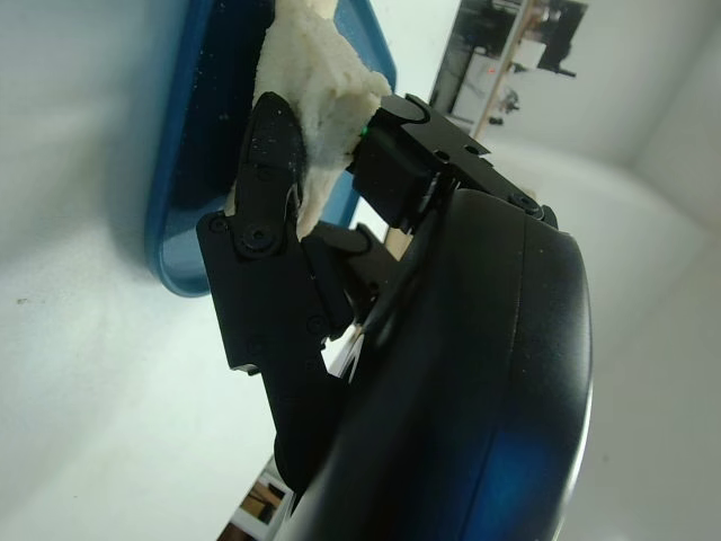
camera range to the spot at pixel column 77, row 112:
0.100 metres
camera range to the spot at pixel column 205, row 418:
0.264 metres
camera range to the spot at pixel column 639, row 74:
3.214 metres
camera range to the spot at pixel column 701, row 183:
2.976 metres
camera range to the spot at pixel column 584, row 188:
3.284 metres
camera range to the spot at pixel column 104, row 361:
0.148 metres
